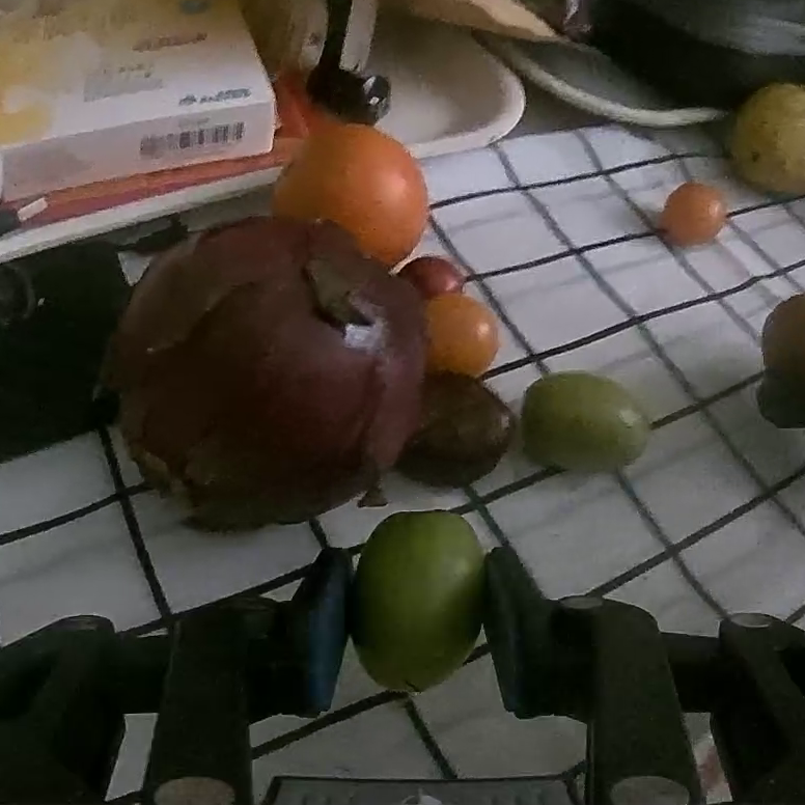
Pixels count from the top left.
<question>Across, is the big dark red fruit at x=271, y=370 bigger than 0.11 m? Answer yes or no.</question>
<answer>no</answer>
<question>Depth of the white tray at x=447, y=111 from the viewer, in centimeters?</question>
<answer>approx. 33.0 cm</answer>
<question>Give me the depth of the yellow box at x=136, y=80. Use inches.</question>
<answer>approx. 10.4 in</answer>
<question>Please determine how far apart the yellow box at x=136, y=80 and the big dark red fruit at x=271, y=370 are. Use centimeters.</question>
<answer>approx. 17.5 cm</answer>
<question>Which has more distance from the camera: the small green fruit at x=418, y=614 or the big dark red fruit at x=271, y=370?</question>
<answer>the big dark red fruit</answer>
